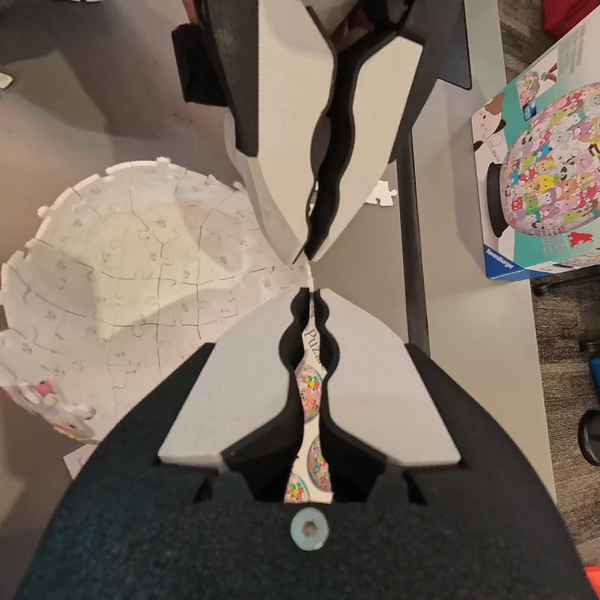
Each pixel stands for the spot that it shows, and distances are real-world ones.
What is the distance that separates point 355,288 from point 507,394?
203 millimetres

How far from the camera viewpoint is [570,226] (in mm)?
252

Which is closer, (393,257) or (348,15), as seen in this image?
(348,15)

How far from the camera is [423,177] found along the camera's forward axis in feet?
1.038

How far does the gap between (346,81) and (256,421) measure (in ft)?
0.381

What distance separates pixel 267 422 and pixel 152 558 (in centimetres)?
3.0

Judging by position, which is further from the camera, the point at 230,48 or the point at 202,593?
the point at 230,48

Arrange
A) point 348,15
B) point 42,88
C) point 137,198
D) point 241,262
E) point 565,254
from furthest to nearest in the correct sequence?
point 565,254
point 42,88
point 241,262
point 137,198
point 348,15

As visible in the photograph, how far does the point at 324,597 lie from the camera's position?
4.0cm

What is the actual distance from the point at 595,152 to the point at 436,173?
0.125 meters

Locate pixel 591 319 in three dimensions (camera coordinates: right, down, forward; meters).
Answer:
(1.456, 0.100, 1.461)

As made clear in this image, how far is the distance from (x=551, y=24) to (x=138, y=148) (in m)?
2.531

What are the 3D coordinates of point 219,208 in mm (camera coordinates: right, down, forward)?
(-43, -49, 170)

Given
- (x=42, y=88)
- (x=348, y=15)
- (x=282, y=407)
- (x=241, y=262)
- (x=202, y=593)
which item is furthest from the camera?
(x=42, y=88)

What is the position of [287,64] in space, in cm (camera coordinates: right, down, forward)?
(-0.4, -7.1, 9.8)

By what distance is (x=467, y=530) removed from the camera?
0.151 ft

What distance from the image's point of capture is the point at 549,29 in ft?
5.674

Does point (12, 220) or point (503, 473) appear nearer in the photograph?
point (503, 473)

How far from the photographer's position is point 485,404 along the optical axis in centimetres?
29.2

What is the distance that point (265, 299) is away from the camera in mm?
184

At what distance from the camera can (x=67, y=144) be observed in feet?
0.692

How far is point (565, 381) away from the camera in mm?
1319

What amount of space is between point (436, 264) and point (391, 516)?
0.291m
